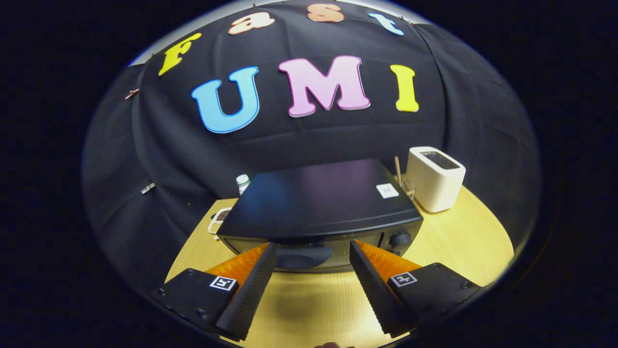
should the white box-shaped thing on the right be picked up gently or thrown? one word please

gently

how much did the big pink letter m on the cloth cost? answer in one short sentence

i can't tell what it cost from a photo.

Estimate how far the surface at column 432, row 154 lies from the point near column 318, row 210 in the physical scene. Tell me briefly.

roughly 466 millimeters

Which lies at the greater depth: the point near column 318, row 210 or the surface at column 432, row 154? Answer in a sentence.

I'd go with the surface at column 432, row 154.

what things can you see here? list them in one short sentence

there's a black boxy appliance, a white box-shaped object, a small bottle, a wooden table, colorful letters on a dark cloth and two gripper fingers.

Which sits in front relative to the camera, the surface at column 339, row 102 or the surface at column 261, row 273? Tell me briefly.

The surface at column 261, row 273, it seems.

